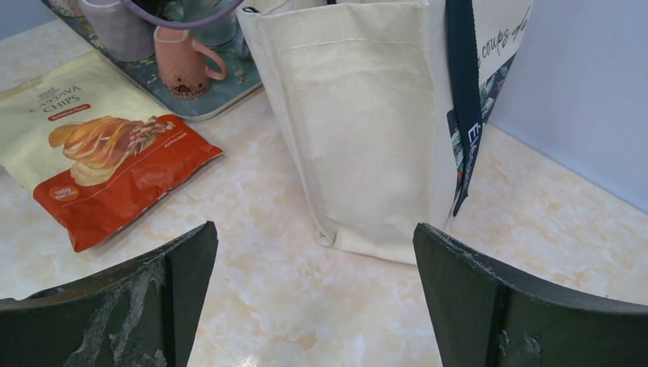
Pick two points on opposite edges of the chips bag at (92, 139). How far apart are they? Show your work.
True size: about 18.7 cm
Edges: (31, 193), (144, 94)
Apparent size = sqrt((144 - 31)^2 + (193 - 94)^2) = 150 px
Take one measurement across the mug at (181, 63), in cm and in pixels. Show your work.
True size: about 7.9 cm
Edges: (164, 84), (199, 42)
Apparent size = sqrt((199 - 164)^2 + (84 - 42)^2) = 55 px
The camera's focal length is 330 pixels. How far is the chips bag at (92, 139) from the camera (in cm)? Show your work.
Distance = focal length * true size / apparent size = 330 * 18.7 / 150 = 41.1 cm
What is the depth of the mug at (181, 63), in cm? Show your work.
Distance = focal length * true size / apparent size = 330 * 7.9 / 55 = 47.4 cm
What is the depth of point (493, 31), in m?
0.29
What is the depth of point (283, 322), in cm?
34.2
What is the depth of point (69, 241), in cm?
36.7
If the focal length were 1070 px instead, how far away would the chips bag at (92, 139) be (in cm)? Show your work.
Distance = focal length * true size / apparent size = 1070 * 18.7 / 150 = 133.4 cm
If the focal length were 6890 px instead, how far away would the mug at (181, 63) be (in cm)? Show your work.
Distance = focal length * true size / apparent size = 6890 * 7.9 / 55 = 989.7 cm
